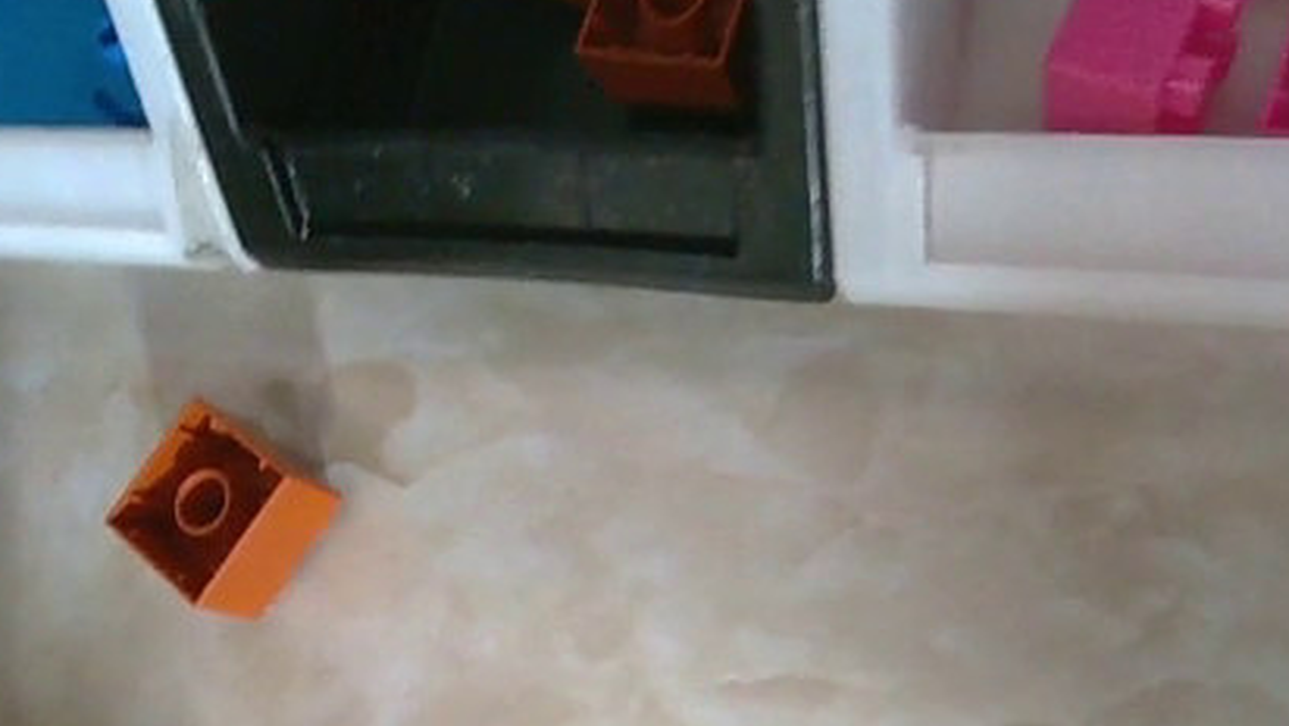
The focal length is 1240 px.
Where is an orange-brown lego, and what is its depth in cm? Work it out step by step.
Pixel: (217, 514)
Endpoints: (148, 464), (293, 568)
Size in pixels = √((293 - 148)² + (568 - 464)²) = 178 px
Actual size ≈ 3.7 cm
Depth = focal length · actual size / size in pixels = 1240 · 3.7 / 178 = 25.8 cm
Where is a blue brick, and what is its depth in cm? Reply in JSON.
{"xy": [48, 54], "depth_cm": 27.6}
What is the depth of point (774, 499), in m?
0.230
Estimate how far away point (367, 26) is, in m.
0.258
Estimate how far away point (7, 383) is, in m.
0.299
